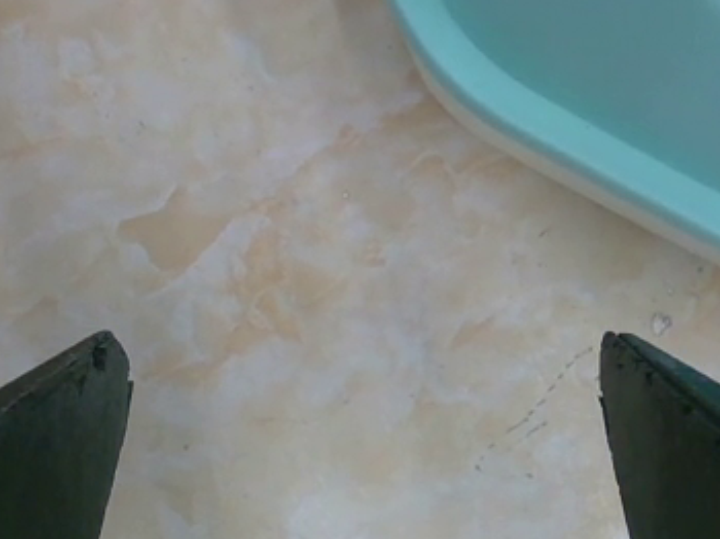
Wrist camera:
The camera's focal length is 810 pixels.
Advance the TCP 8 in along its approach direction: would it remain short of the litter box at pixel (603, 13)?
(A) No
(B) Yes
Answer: (A) No
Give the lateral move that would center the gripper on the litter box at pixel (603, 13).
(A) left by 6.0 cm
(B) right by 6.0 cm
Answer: (B) right by 6.0 cm
